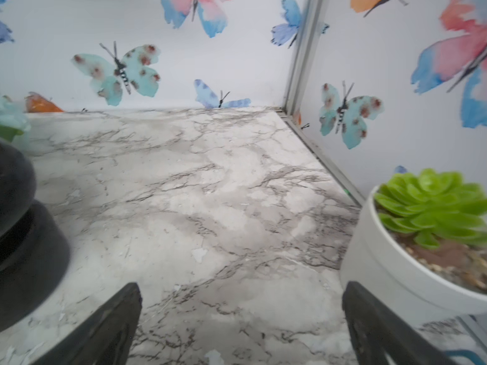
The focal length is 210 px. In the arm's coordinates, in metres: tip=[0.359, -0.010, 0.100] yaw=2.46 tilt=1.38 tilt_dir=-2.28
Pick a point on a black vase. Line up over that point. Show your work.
Black vase: at (1, 250)
Spot straight below the gripper: (223, 359)
Offset right in the image ≈ -0.143 m
Offset up in the image ≈ 0.031 m
Image right, in the arm's axes = (cos(yaw), sin(yaw)) = (cos(2.46), sin(2.46)) = (-0.777, 0.630)
Image up, in the arm's axes = (-sin(yaw), cos(yaw)) = (-0.630, -0.777)
Move = offset right * image right + offset up * image up = -0.143 * (-0.777, 0.630) + 0.031 * (-0.630, -0.777) = (0.092, -0.114) m
Target = tip + move = (0.359, -0.010) + (0.092, -0.114) = (0.451, -0.124) m
Distance to move = sqrt(0.092^2 + (-0.114)^2) = 0.146 m
Lined up to begin with (within 0.02 m)? 0.146 >= 0.02, so no
